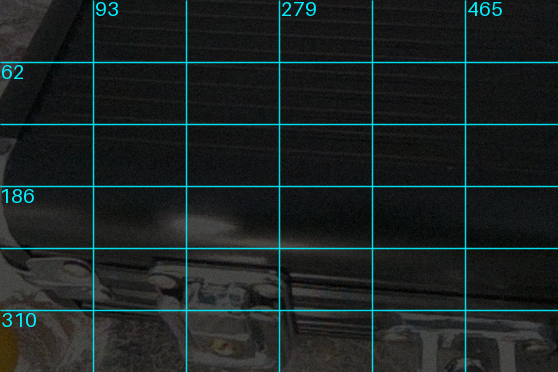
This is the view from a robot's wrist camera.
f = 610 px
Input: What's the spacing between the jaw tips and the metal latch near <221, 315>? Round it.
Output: 1 inch.
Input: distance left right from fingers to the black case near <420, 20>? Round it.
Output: 1 inch to the right.
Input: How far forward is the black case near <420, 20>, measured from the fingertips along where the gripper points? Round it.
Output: 2 inches.
